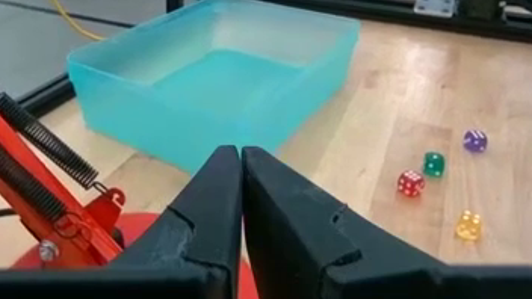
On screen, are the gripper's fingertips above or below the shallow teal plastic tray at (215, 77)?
The gripper's fingertips appear below the shallow teal plastic tray at (215, 77) in the 2D image.
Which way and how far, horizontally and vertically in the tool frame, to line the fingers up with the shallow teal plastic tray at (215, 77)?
The sideways and vertical offset from the gripper's axis to the shallow teal plastic tray at (215, 77) is 0.011 m to the right and 0.129 m down.
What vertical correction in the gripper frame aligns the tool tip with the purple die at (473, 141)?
The up/down offset of the purple die at (473, 141) from the tool axis, in the gripper frame, is 0.134 m down.
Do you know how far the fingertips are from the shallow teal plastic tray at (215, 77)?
The gap from the gripper tips to the shallow teal plastic tray is around 0.432 m.
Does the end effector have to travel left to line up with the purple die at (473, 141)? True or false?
false
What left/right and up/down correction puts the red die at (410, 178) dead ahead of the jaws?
Pointing the fingers straight at the red die at (410, 178) calls for a shift of 0.147 m to the right and 0.137 m down.
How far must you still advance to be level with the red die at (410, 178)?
For the fingertips to be even with the red die at (410, 178), the arm must advance 0.215 m.
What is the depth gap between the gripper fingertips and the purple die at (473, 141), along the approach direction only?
The gripper's remaining advance to be level with the purple die at (473, 141) is 0.269 m.
